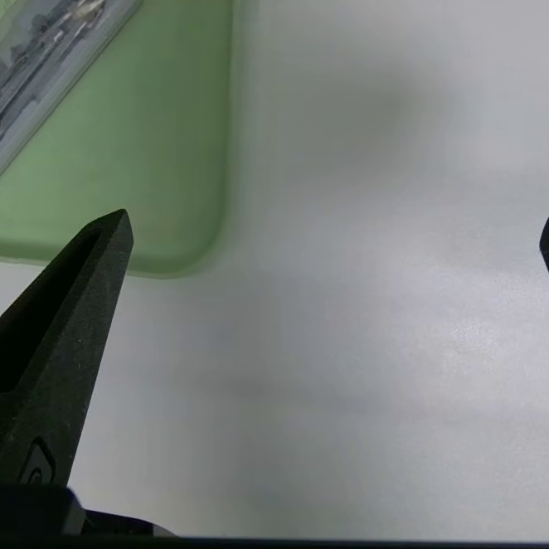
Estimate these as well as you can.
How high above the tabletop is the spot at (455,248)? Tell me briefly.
Its height is 0.0 inches.
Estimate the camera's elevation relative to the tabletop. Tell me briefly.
The camera is at 9.2 inches.
